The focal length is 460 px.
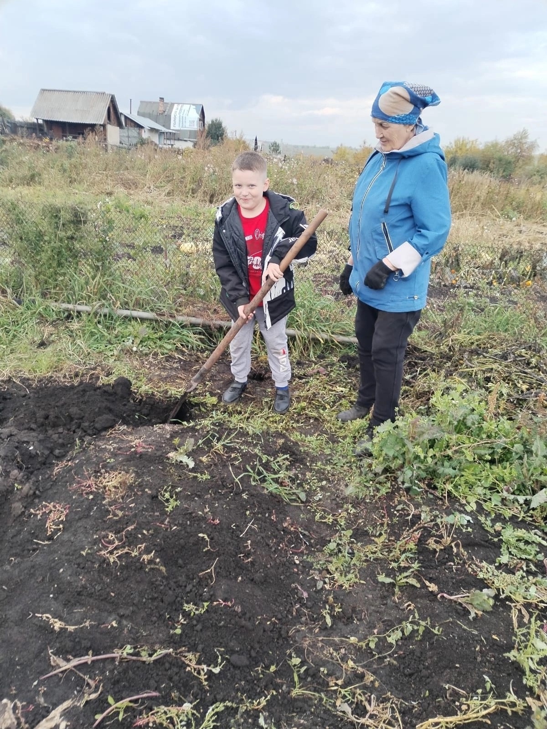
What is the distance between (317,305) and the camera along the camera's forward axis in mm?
4441

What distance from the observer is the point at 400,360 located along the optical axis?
2.78 metres

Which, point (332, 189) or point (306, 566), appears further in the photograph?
point (332, 189)

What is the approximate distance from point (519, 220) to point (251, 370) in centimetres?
932

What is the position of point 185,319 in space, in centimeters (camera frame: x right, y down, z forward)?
(-83, -42, 437)

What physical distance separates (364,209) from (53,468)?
7.73ft

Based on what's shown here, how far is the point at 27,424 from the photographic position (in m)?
3.19

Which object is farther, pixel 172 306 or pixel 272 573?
pixel 172 306

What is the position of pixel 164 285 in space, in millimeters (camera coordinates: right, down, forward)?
(-1097, -800, 4680)

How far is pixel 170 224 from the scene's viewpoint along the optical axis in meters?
7.94

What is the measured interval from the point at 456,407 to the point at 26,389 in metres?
3.14

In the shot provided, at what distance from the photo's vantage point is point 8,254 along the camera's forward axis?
15.6 ft

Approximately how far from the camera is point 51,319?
4.47 metres

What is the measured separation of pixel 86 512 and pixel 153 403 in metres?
1.28

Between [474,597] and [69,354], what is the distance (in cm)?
349

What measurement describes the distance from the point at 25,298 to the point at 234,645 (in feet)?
13.1

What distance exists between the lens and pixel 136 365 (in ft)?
13.0

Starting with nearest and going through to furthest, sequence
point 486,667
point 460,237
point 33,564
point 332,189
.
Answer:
point 486,667, point 33,564, point 460,237, point 332,189

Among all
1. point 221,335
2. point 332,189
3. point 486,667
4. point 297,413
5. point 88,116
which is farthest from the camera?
point 88,116

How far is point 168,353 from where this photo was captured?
13.7ft

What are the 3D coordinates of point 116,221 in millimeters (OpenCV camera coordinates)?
(-2239, -2034, 6613)

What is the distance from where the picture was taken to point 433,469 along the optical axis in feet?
8.77

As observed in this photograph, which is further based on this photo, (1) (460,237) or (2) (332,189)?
(2) (332,189)
